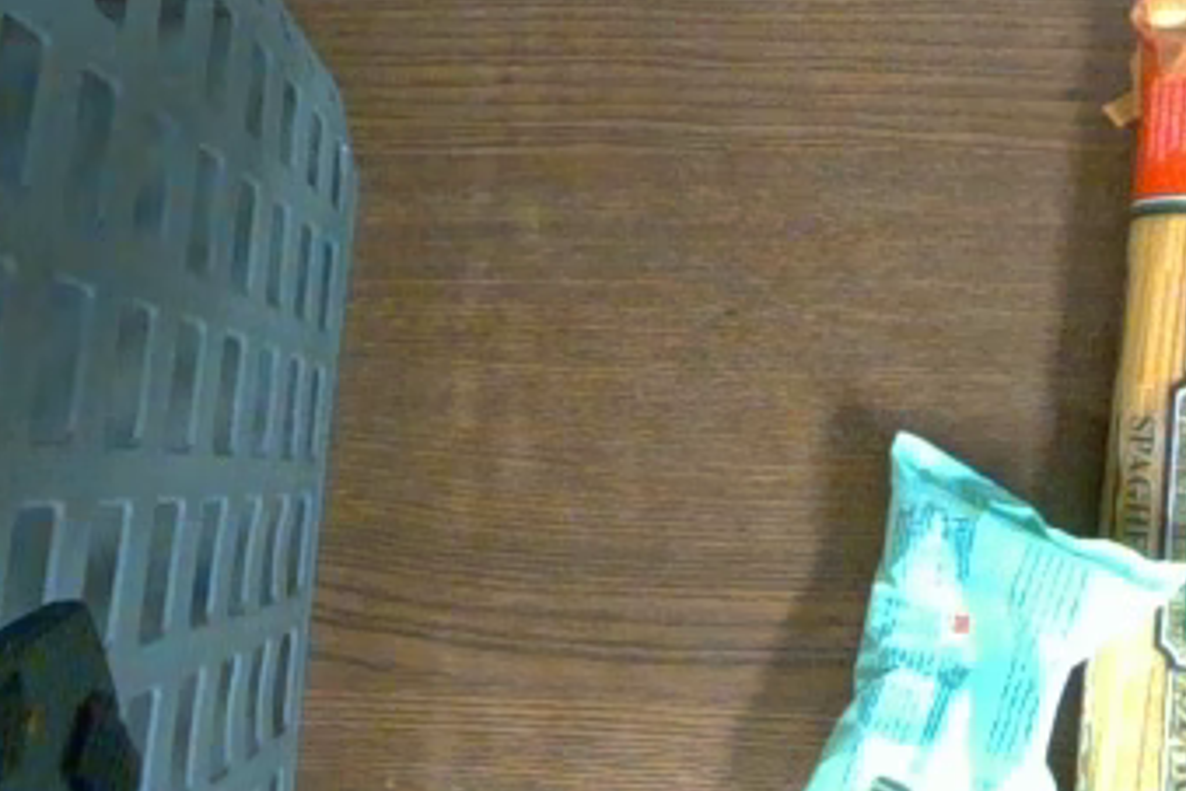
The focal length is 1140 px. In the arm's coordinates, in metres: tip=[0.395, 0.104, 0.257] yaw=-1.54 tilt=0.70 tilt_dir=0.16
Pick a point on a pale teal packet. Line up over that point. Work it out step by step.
Pale teal packet: pixel (1005, 593)
Going straight down, the gripper lands at: (762, 564)
Error right in the image ≈ 0.068 m
Error up in the image ≈ -0.005 m
Image right, in the arm's axes = (cos(yaw), sin(yaw)) = (cos(-1.54), sin(-1.54)) = (0.031, -1.000)
Image up, in the arm's axes = (-sin(yaw), cos(yaw)) = (1.000, 0.031)
Move = error right * image right + error up * image up = 0.068 * (0.031, -1.000) + (-0.005) * (1.000, 0.031) = (-0.003, -0.068) m
Goal = tip + move = (0.395, 0.104) + (-0.003, -0.068) = (0.392, 0.036) m
Distance to move = sqrt((-0.003)^2 + (-0.068)^2) = 0.068 m
Lined up to begin with (within 0.02 m)? 0.068 >= 0.02, so no
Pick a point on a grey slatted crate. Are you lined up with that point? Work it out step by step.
Grey slatted crate: pixel (19, 358)
Going straight down, the gripper lands at: (762, 564)
Error right in the image ≈ -0.111 m
Error up in the image ≈ 0.035 m
Image right, in the arm's axes = (cos(yaw), sin(yaw)) = (cos(-1.54), sin(-1.54)) = (0.031, -1.000)
Image up, in the arm's axes = (-sin(yaw), cos(yaw)) = (1.000, 0.031)
Move = error right * image right + error up * image up = -0.111 * (0.031, -1.000) + 0.035 * (1.000, 0.031) = (0.032, 0.112) m
Goal = tip + move = (0.395, 0.104) + (0.032, 0.112) = (0.427, 0.216) m
Distance to move = sqrt(0.032^2 + 0.112^2) = 0.116 m
Lined up (within 0.02 m)? 0.116 >= 0.02, so no
